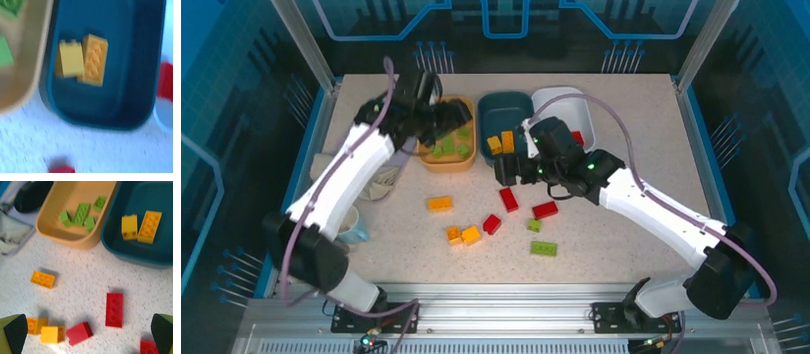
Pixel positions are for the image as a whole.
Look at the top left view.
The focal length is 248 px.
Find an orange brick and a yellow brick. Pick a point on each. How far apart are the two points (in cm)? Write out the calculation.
Orange brick: at (92, 59), depth ≈ 34.8 cm
Yellow brick: at (70, 58), depth ≈ 32.0 cm
Gap across the image ≈ 2.9 cm
Depth gap = 34.8 - 32.0 = 2.8 cm
Total distance = √(gap across the image² + depth gap²) = √(2.9² + 2.8²) = 4.0 cm
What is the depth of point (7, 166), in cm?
31.2
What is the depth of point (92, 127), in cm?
30.2
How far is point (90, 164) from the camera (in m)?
0.378
